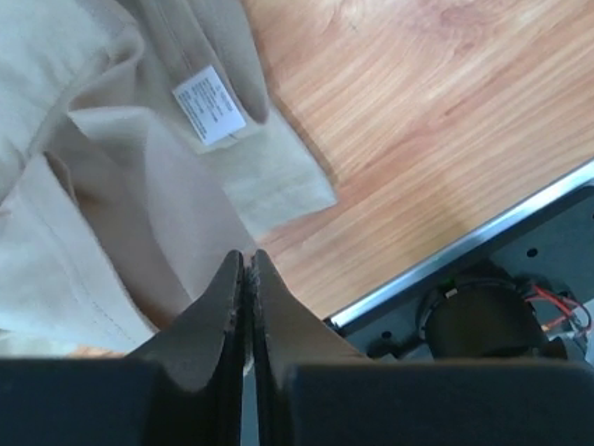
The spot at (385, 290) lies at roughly 349 millimeters from the camera.
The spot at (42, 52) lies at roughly 245 millimeters from the camera.
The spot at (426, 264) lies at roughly 339 millimeters from the camera.
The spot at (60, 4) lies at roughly 229 millimeters from the camera.
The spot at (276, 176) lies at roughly 297 millimeters from the camera.
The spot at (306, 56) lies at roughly 269 millimeters from the camera.
